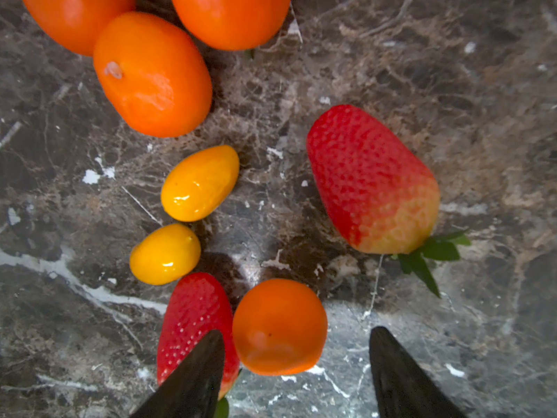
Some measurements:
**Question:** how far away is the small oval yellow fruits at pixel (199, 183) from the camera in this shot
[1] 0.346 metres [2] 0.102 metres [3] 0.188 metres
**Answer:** 2

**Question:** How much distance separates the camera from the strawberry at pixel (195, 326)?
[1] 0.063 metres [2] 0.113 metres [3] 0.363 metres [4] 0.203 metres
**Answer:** 2

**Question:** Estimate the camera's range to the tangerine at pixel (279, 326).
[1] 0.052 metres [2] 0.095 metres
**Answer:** 2

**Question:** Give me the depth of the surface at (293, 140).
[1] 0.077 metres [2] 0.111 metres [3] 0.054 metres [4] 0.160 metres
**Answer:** 2

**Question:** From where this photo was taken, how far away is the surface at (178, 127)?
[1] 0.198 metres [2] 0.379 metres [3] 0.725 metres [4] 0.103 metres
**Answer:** 4

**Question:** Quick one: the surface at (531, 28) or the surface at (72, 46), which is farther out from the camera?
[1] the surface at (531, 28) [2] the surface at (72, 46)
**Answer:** 2

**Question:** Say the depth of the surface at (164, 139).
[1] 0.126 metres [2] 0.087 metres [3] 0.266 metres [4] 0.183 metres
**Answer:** 1

